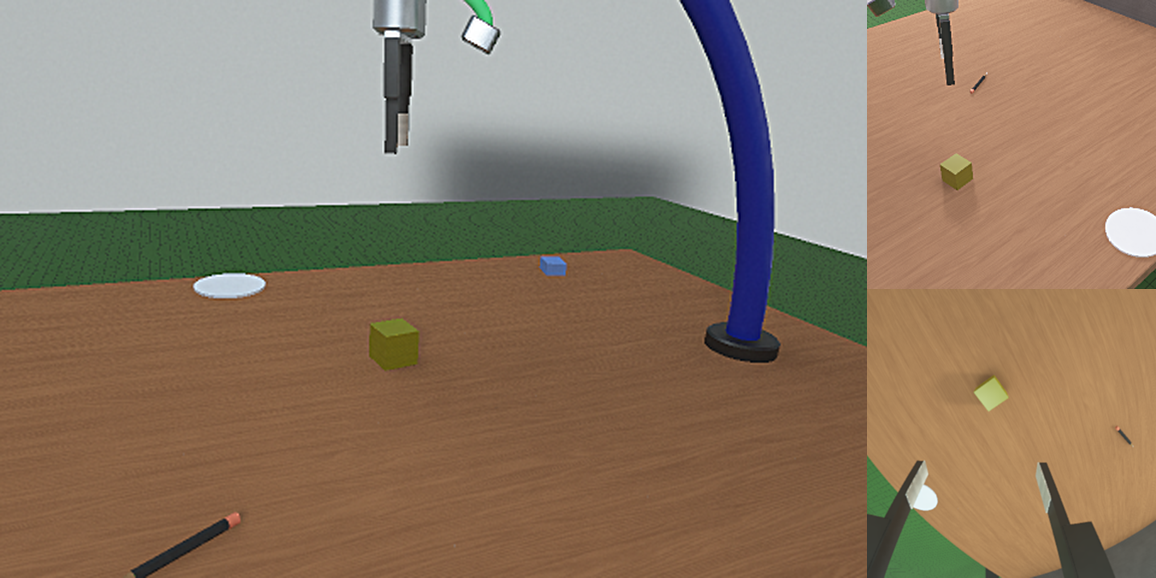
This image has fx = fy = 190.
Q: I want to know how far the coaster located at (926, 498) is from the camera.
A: Close to 0.439 meters.
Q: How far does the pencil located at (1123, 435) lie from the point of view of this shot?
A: That's 0.408 meters.
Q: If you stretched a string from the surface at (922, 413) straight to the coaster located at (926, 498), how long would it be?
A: About 0.240 meters, straight-line.
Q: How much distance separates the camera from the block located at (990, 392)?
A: I'd estimate 0.304 meters.
